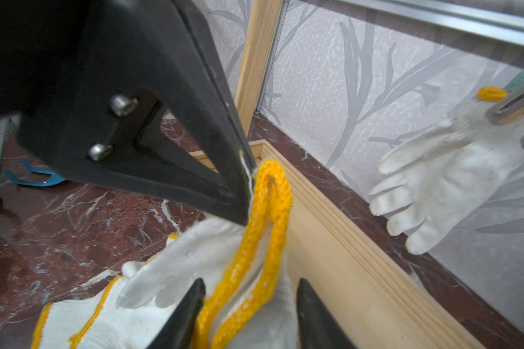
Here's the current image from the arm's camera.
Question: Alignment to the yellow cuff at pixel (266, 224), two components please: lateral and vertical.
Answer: right by 0.6 centimetres, then up by 3.9 centimetres

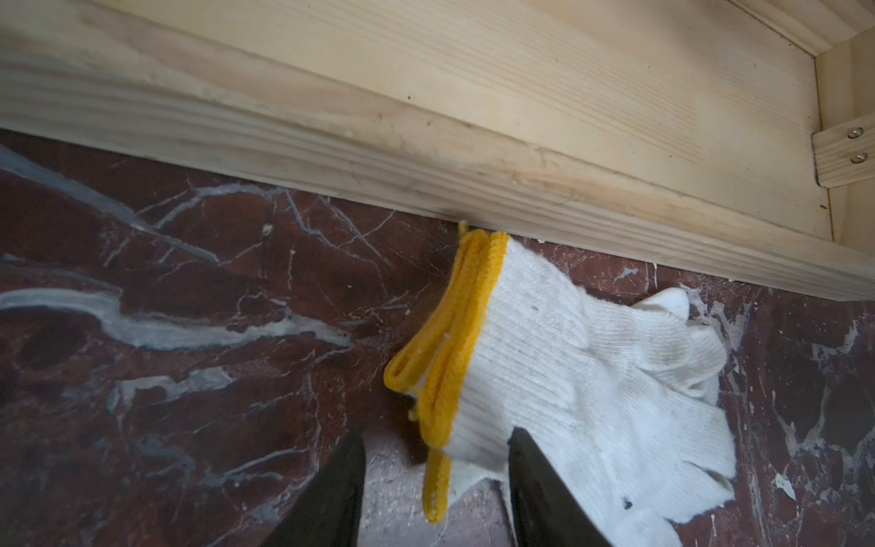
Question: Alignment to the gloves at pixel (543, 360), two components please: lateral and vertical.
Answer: right by 4.0 centimetres, then up by 0.9 centimetres

